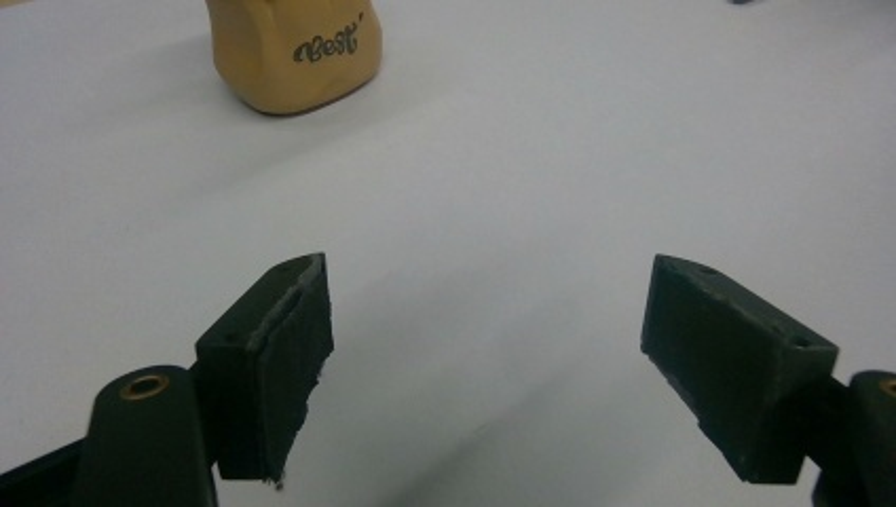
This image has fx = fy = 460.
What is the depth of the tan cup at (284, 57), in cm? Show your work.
Physical size ≈ 8.0 cm
Opposite edges: (214, 57), (381, 57)
Size in the image = 381 - 214 = 167 px
Distance = focal length · physical size / size in the image = 460 · 8.0 / 167 = 22.0 cm
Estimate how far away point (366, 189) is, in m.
0.21
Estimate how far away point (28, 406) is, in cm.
14.9
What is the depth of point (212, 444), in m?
0.07
